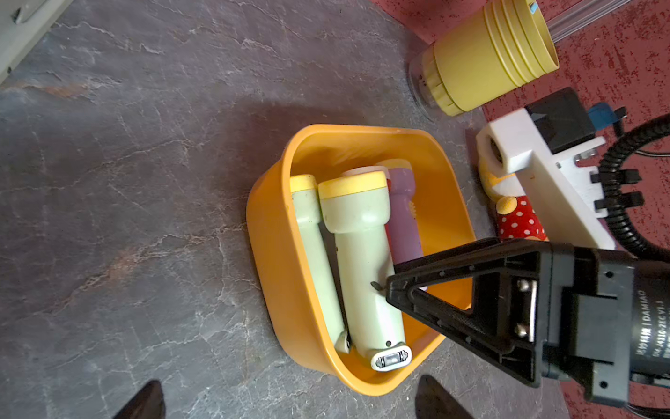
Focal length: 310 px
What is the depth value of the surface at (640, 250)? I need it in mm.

195

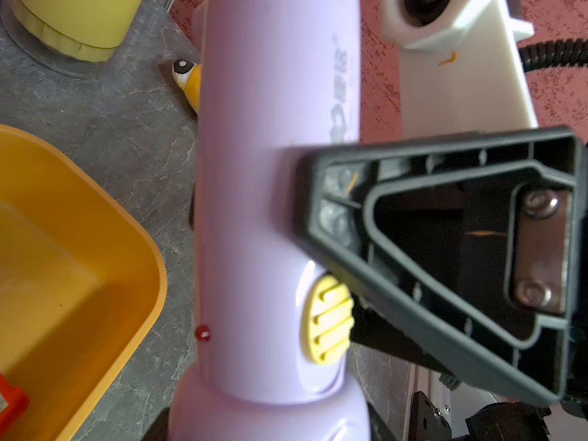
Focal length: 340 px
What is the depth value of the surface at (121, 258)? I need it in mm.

250

